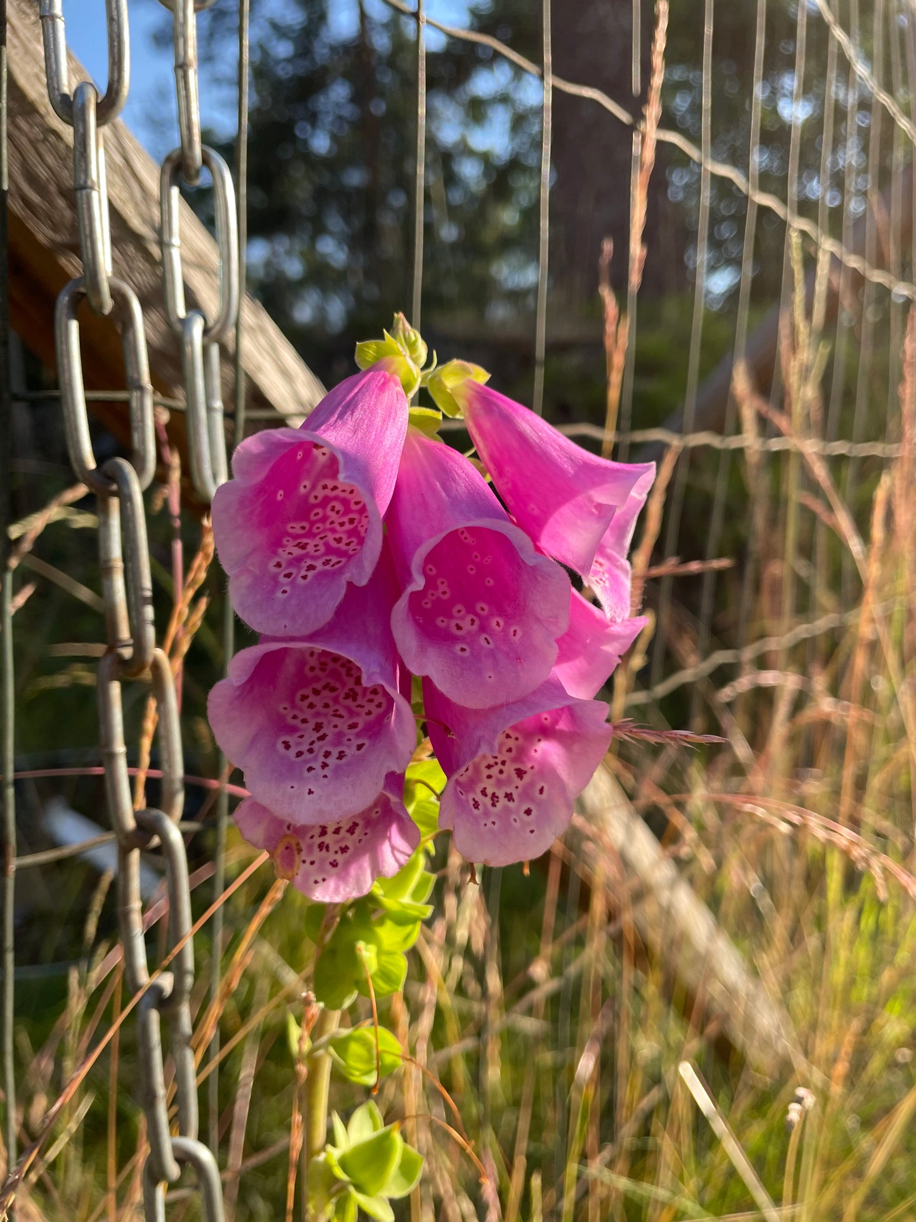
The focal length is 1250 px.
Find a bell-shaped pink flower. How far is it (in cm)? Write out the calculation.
Position in the image: (470, 583)
Edges: (414, 429), (509, 701)
Span in the image = sqrt((509 - 414)^2 + (701 - 429)^2) = 288 px
Actual span ≈ 4.8 cm
Depth = focal length * actual span / span in the image = 1250 * 4.8 / 288 = 20.8 cm
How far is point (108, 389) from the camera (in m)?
0.30
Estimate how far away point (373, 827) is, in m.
0.21
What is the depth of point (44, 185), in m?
0.26
